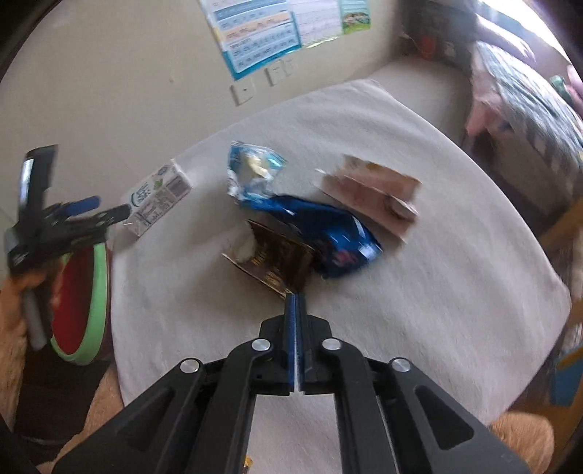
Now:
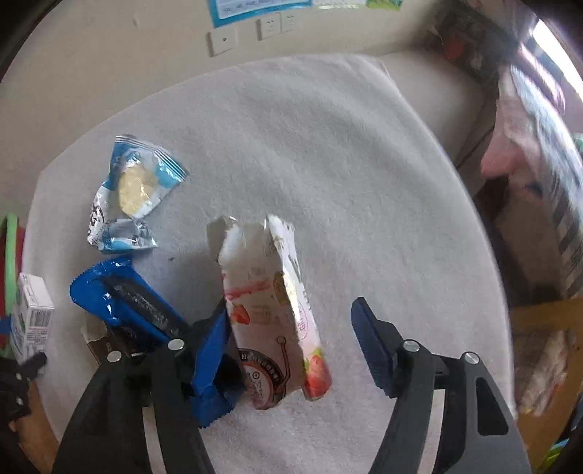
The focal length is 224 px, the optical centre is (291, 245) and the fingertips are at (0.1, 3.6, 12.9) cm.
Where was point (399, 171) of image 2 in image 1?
[409, 140]
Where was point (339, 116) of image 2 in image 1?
[363, 119]
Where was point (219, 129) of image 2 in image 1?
[295, 139]
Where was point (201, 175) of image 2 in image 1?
[295, 162]
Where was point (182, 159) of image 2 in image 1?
[280, 154]
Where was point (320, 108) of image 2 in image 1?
[350, 117]
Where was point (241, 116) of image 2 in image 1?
[305, 130]
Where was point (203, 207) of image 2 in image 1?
[301, 177]
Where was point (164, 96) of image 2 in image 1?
[238, 128]
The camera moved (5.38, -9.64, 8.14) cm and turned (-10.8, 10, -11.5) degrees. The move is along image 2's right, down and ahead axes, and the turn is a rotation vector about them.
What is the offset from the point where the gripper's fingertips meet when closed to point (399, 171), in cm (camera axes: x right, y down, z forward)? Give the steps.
In image 1: (409, 140)
Lens distortion: too large to triangulate
Depth by eye ≈ 15.6 cm
Right of the camera ≈ 8.6 cm
Down from the camera ≈ -5.9 cm
Offset = (right, down, depth) - fingertips = (8.6, -5.9, 15.6) - (0.1, 3.6, 12.9) = (8.5, -9.5, 2.7) cm
Between the fingers? no
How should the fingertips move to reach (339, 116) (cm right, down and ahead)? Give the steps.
In image 1: (363, 119)
Lens distortion: too large to triangulate
Depth by eye ≈ 17.1 cm
Right of the camera ≈ 4.2 cm
Down from the camera ≈ -11.4 cm
Offset = (right, down, depth) - fingertips = (4.2, -11.4, 17.1) - (0.1, 3.6, 12.9) = (4.1, -15.0, 4.2) cm
Between the fingers? no
